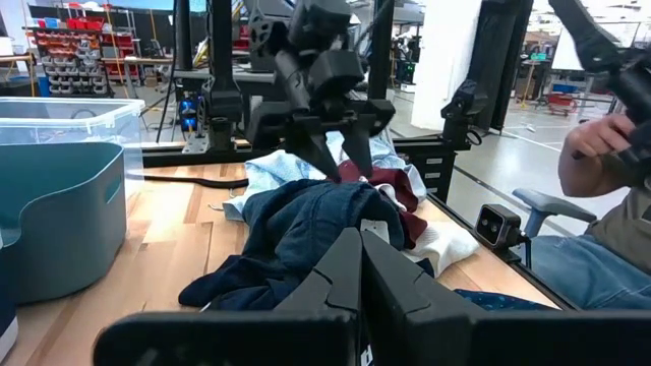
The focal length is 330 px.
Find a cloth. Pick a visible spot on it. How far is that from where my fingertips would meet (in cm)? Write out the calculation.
Where the fingertips would meet: at (358, 244), depth ≈ 11.0 cm
Cloth: at (299, 215), depth ≈ 34.3 cm
Ahead = object depth - fingertip depth = 34.3 - 11.0 = 23.3 cm
Right of the fingertips ≈ -4.0 cm
Down from the fingertips ≈ 1.0 cm
Total distance = √(ahead² + right² + down²) = √(23.3² + (-4.0)² + 1.0²) = 23.7 cm
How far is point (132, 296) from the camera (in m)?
0.37
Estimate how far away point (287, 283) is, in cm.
32.1
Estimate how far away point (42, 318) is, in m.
0.33
